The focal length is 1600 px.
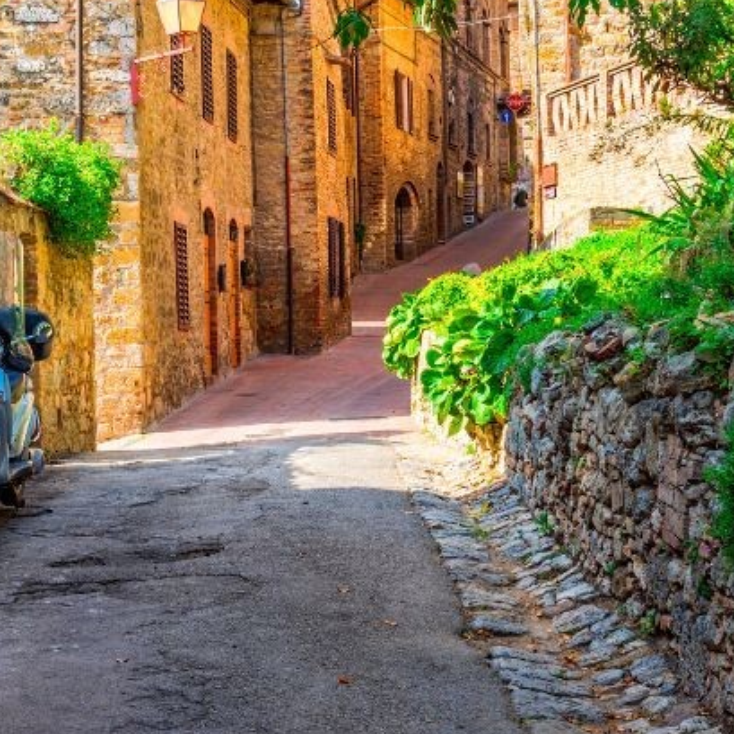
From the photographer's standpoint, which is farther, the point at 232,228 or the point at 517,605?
the point at 232,228

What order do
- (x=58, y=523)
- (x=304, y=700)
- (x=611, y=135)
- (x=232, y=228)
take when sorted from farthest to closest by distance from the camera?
(x=232, y=228)
(x=611, y=135)
(x=58, y=523)
(x=304, y=700)

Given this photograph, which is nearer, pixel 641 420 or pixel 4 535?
pixel 641 420

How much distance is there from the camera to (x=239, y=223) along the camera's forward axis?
80.8ft

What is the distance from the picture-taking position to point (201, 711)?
5.28m

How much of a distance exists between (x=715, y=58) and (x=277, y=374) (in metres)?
16.9

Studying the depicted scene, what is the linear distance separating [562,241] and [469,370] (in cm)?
897

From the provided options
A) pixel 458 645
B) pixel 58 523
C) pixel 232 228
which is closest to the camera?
pixel 458 645

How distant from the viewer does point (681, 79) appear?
758 cm

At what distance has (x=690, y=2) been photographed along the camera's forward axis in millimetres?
7004

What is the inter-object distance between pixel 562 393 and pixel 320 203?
19044 millimetres

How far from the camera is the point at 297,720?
5175 millimetres

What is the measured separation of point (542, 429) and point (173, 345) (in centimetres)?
1068

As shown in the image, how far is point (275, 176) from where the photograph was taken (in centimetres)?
2658

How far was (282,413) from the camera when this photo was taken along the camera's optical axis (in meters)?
19.0

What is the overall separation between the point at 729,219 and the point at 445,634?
87.1 inches

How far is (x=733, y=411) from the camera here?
16.6ft

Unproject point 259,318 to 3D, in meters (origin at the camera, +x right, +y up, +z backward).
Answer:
(-1.77, 0.80, -26.24)

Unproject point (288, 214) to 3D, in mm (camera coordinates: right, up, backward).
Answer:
(-1314, 2539, -26534)

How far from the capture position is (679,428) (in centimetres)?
576

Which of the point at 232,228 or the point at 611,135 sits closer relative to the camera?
the point at 611,135

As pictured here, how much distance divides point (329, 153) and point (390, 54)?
1031cm

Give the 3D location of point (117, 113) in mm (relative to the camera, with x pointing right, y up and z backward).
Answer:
(-2662, 2703, -16886)
